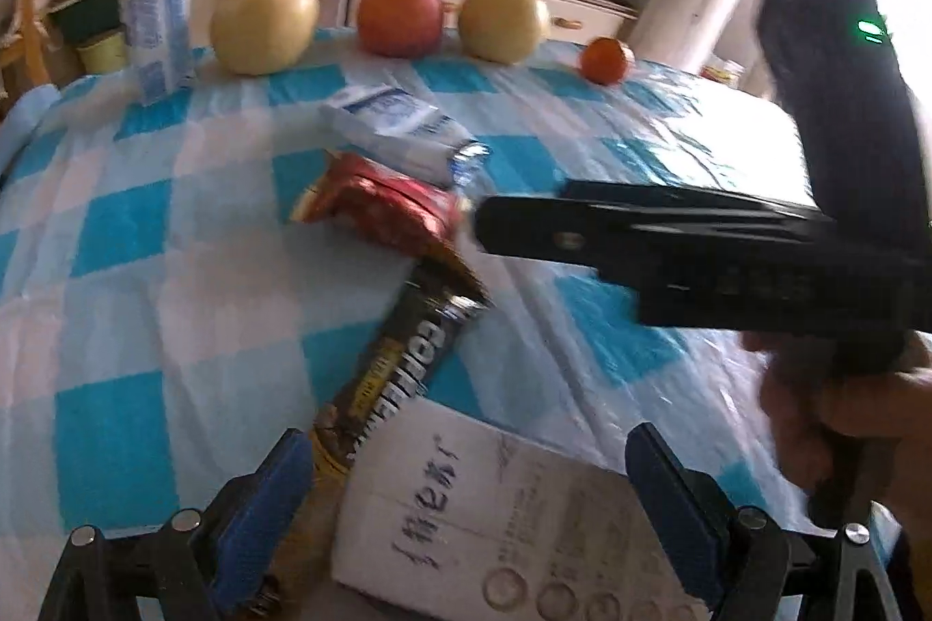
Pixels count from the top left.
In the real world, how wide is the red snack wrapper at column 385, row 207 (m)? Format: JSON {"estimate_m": 0.030}
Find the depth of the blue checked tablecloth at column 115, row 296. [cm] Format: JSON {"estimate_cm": 12.8}
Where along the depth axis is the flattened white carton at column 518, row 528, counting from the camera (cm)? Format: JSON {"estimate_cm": 9.9}
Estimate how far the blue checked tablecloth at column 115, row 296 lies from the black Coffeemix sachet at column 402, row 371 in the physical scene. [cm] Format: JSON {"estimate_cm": 12.9}
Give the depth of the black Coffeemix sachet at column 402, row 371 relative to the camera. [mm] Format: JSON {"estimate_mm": 132}
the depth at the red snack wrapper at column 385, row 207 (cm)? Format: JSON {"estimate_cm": 15.8}
